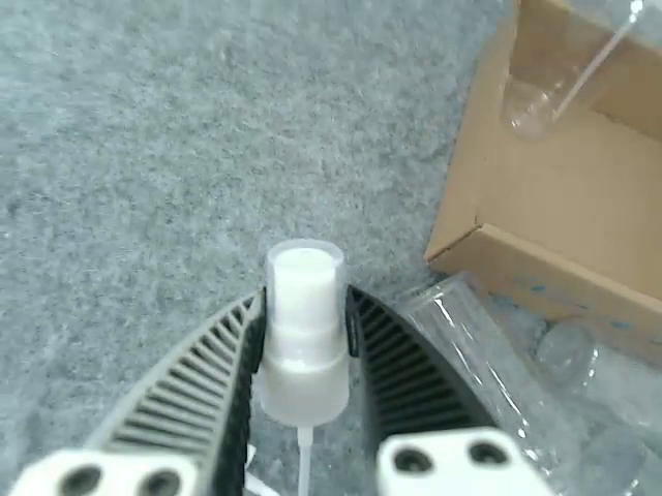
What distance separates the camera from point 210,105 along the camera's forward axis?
0.824 ft

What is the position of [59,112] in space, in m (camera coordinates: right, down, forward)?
(-0.137, -0.073, 0.238)

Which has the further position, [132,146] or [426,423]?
[132,146]

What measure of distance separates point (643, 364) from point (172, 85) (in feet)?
0.908

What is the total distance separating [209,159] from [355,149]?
7.8 cm

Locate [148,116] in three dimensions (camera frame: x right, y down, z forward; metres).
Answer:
(-0.094, -0.073, 0.244)

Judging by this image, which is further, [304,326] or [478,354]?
[478,354]

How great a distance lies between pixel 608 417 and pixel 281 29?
26.3 centimetres

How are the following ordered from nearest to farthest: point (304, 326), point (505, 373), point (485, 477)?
point (485, 477)
point (304, 326)
point (505, 373)

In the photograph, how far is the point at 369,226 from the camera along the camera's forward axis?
25.0cm

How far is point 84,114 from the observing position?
240 millimetres

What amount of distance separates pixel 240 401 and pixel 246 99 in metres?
0.199

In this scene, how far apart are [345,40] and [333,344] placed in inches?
8.39

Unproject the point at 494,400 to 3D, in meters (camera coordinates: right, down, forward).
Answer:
(0.073, 0.064, 0.208)

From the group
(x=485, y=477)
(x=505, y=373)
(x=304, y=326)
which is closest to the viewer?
(x=485, y=477)

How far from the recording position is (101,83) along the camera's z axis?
24.6 cm

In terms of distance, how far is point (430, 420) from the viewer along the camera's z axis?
85 mm

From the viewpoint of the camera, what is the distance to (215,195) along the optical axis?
9.36 inches

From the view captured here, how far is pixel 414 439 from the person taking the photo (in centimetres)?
7.7

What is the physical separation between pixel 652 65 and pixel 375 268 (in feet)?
0.682

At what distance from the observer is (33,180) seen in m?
0.226

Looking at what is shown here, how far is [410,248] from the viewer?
250mm

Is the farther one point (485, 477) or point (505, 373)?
point (505, 373)
